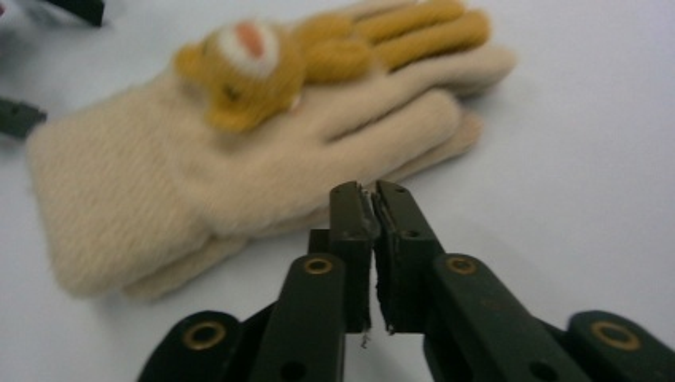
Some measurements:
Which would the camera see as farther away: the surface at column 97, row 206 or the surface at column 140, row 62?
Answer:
The surface at column 140, row 62 sits farther back.
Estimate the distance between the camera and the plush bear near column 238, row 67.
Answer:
About 12.8 centimeters from the camera.
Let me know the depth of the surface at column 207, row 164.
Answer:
I'd estimate 13.2 centimeters.
